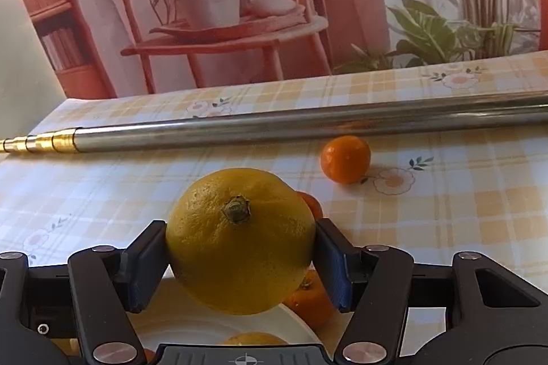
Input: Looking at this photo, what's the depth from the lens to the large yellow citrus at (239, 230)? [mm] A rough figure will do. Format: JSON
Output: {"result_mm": 117}
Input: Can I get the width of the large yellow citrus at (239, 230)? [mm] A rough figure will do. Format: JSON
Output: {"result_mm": 45}
